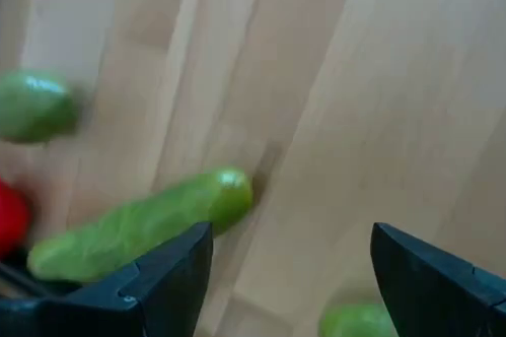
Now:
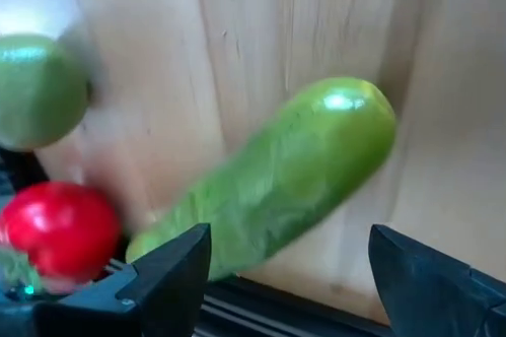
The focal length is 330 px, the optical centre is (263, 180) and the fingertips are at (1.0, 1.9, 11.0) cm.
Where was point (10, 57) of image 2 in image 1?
[40, 85]
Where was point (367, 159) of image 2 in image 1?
[232, 216]
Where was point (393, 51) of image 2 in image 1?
[265, 159]
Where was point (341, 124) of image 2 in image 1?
[225, 193]
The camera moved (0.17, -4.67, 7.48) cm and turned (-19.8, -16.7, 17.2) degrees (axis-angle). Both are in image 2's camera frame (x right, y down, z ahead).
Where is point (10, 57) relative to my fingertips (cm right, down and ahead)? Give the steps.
Same point in image 1: (40, 85)
Lens distortion: small
With the camera's turn undone = (40, 85) rotated by (19.8, 16.7, -17.2) degrees = (108, 31)
Shift in x = 108 - 10 = 98 px
Pixels from centre = 108 - 263 = -155 px
Depth = (focal length · move right - pixels from centre · move ahead) / shift = (330 · 0.17 - (-155) · 7.48) / 98 = (56.1 - (-1159.4)) / 98 = 1215.5 / 98 = 12.4 cm
Right of the camera ≈ -9.7 cm
Down from the camera ≈ -4.7 cm
From the fingertips = (right, down, depth) - fingertips = (-9.7, -4.7, 12.4) - (1.0, 1.9, 11.0) = (-10.7, -6.6, 1.4) cm
If I closed now, would that point be between the fingertips? no
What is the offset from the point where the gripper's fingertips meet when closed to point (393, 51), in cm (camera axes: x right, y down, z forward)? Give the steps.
Same point in image 1: (265, 159)
Lens distortion: small
With the camera's turn undone = (265, 159) rotated by (19.8, 16.7, -17.2) degrees = (342, 19)
Shift in x = 342 - 393 = -51 px
Pixels from centre = 342 - 263 = 79 px
Depth = (focal length · move right - pixels from centre · move ahead) / shift = (330 · 0.17 - 79 · 7.48) / (-51) = (56.1 - 590.92) / (-51) = -534.82 / (-51) = 10.5 cm
Right of the camera = (x - centre x) · depth / focal length = (393 - 263) · 10.5 / 330 = 4.1 cm
Down from the camera = (y - centre y) · depth / focal length = (51 - 180) · 10.5 / 330 = -4.1 cm
From the fingertips = (right, down, depth) - fingertips = (4.1, -4.1, 10.5) - (1.0, 1.9, 11.0) = (3.1, -6.0, -0.5) cm
If I closed now, would that point be between the fingertips? no
